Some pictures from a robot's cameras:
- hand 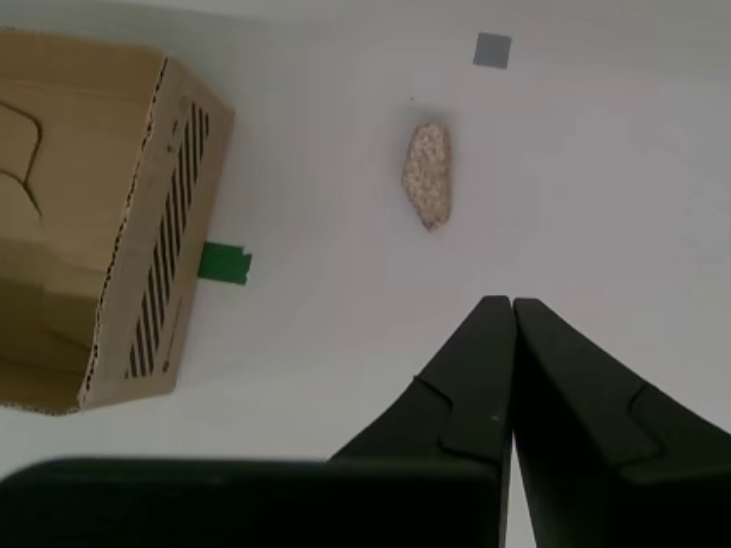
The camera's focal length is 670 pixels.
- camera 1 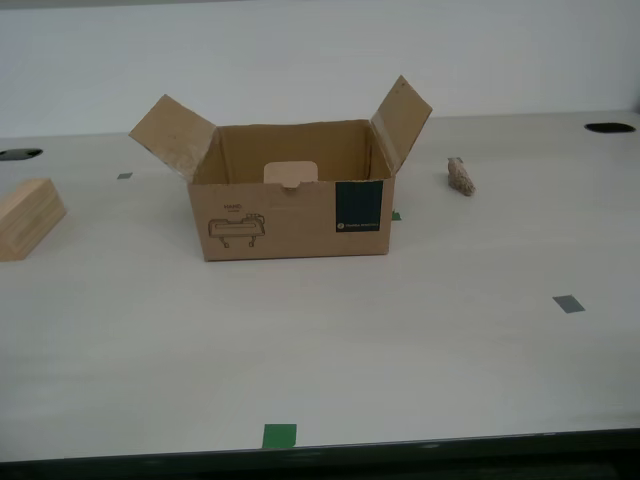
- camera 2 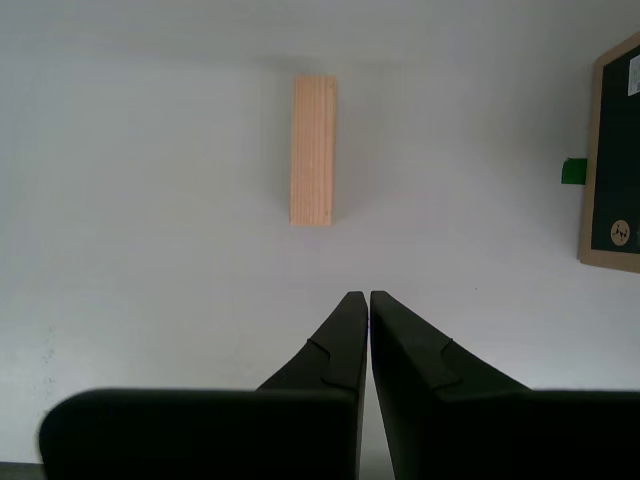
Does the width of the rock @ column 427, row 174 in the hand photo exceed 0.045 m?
No.

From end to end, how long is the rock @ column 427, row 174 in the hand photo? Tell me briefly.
0.074 m or so.

